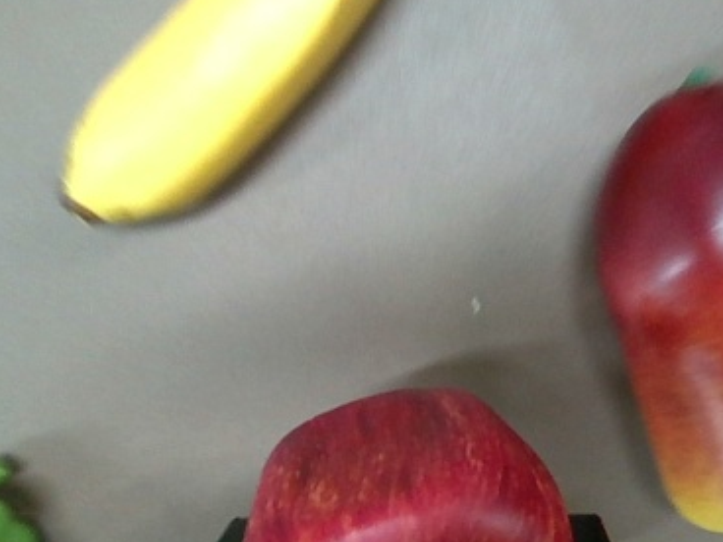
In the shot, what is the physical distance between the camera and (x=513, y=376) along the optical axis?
23.1cm

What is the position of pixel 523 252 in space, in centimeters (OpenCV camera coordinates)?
(4.9, -0.6, 22.5)

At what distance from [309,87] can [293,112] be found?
2.2 cm

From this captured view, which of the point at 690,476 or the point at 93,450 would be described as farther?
the point at 93,450

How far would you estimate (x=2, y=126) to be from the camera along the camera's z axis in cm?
23.6

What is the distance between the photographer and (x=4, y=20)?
0.759ft

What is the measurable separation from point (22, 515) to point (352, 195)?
144 millimetres

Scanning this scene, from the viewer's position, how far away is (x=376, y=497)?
134mm

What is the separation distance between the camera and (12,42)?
0.232 m

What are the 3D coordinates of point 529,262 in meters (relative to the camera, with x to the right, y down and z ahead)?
(0.051, -0.003, 0.225)

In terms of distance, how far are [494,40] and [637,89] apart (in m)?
0.045

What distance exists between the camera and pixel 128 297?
0.240m

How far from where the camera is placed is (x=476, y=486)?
132 mm

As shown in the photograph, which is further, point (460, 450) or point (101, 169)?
point (101, 169)

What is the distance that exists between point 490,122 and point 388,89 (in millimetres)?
31

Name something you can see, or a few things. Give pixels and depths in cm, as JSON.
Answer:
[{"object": "apple", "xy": [399, 513], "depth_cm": 13.1}]

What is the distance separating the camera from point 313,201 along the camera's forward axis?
0.229 meters

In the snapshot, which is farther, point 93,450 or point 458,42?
point 93,450
